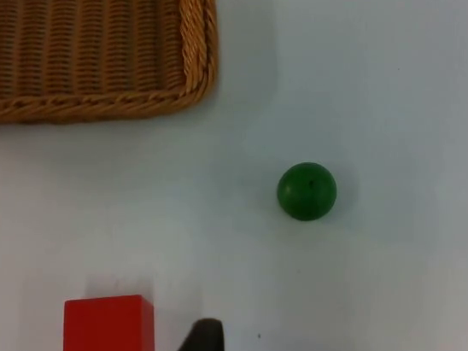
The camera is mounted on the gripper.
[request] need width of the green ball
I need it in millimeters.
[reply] 44
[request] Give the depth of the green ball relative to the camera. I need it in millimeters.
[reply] 378
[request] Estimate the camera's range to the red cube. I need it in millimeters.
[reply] 330
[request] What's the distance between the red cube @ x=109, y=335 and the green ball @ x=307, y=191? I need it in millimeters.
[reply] 167
